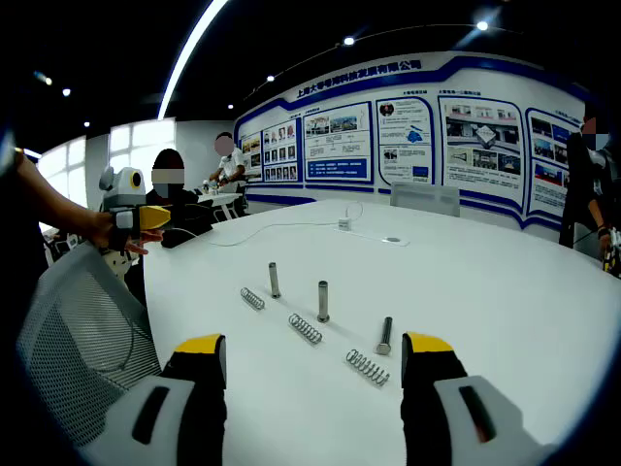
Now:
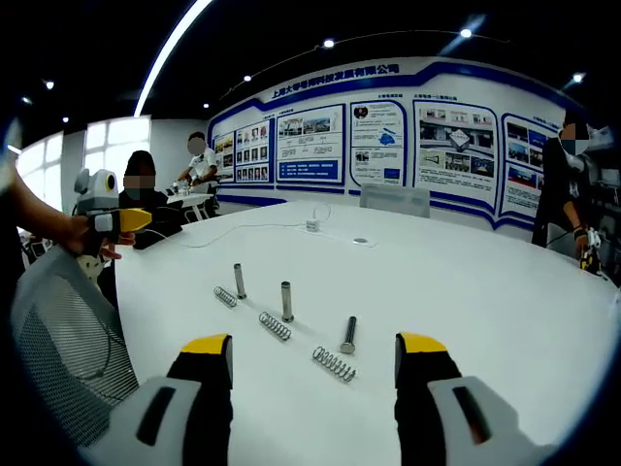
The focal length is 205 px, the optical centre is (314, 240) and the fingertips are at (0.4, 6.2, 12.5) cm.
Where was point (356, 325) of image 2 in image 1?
[392, 326]
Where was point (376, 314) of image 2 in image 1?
[411, 314]
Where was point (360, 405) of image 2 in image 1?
[392, 409]
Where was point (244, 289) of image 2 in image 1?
[278, 289]
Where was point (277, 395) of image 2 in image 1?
[307, 399]
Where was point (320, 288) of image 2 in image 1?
[355, 288]
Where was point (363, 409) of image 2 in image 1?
[394, 413]
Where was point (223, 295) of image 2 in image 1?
[250, 297]
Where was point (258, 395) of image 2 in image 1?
[287, 398]
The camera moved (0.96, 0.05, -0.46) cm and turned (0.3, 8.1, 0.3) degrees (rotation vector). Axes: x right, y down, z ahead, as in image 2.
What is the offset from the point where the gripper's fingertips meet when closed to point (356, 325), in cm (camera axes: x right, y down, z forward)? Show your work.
Same point in image 1: (392, 326)
Lens distortion: too large to triangulate
Estimated depth ≈ 25.3 cm
Right of the camera ≈ 5.7 cm
Down from the camera ≈ 11.4 cm
From the fingertips = (right, down, depth) - fingertips = (5.7, 11.4, 25.3) - (0.4, 6.2, 12.5) = (5.3, 5.2, 12.8) cm
Between the fingers? no
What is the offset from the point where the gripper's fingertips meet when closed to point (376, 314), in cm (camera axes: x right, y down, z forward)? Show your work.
Same point in image 1: (411, 314)
Lens distortion: too large to triangulate
Estimated depth ≈ 27.4 cm
Right of the camera ≈ 9.2 cm
Down from the camera ≈ 10.8 cm
From the fingertips = (right, down, depth) - fingertips = (9.2, 10.8, 27.4) - (0.4, 6.2, 12.5) = (8.8, 4.6, 14.9) cm
Between the fingers? no
